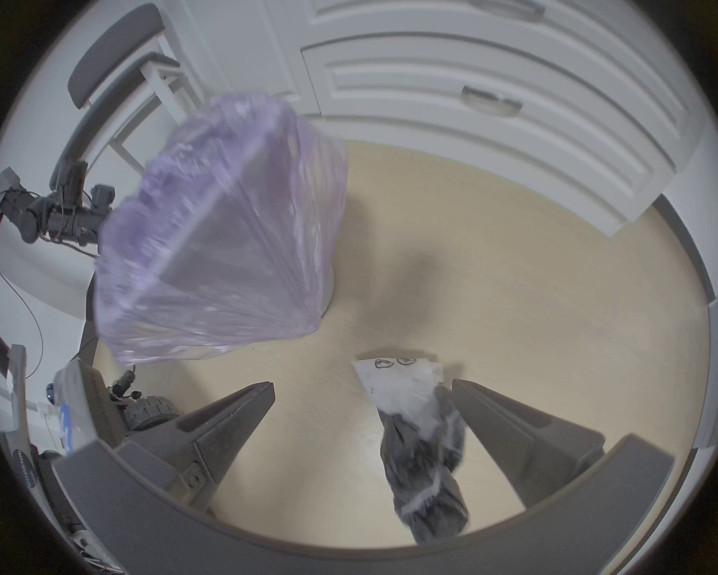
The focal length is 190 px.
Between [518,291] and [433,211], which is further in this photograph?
[433,211]

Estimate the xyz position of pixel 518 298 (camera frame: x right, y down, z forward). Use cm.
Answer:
(25.4, 1.6, 25.4)

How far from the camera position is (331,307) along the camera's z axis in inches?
11.93

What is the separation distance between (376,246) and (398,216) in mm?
77

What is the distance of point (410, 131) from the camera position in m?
0.365

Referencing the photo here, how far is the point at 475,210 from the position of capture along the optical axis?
1.058 feet

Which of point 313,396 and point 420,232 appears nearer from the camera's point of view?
point 313,396

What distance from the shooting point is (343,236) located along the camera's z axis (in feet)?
1.143

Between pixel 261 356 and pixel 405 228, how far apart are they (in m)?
0.333

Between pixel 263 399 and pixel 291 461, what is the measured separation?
26.2 cm

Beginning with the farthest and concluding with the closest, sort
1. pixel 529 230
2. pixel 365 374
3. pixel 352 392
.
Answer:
1. pixel 529 230
2. pixel 352 392
3. pixel 365 374

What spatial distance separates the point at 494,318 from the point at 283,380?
1.100ft

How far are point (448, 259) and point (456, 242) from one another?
0.125ft

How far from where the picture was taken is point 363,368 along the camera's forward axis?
9.03 inches

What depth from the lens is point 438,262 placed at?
0.299 metres

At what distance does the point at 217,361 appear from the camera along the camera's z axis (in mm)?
299

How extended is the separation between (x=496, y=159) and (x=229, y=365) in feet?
2.197

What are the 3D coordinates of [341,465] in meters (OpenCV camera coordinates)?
(-0.025, 0.251, 0.215)

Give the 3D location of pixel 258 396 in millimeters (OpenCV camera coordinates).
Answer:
(-45, 48, 74)

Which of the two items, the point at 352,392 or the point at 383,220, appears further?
the point at 383,220

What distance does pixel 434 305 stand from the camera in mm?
277

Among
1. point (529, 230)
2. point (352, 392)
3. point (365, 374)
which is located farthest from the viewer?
point (529, 230)

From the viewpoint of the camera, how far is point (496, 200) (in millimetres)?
323
